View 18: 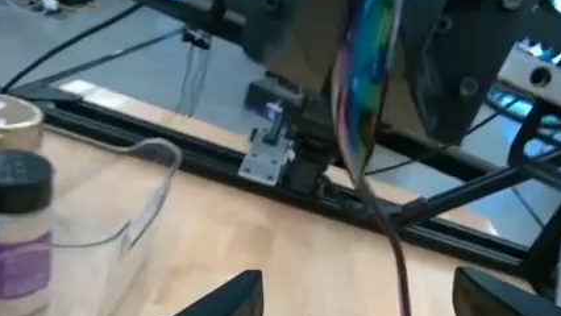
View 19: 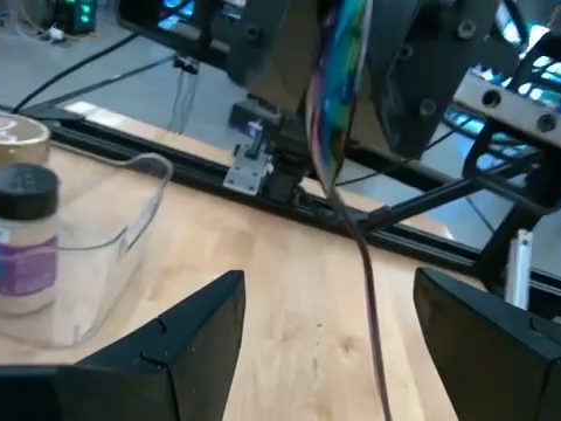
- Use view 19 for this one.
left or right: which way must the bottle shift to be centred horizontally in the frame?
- right
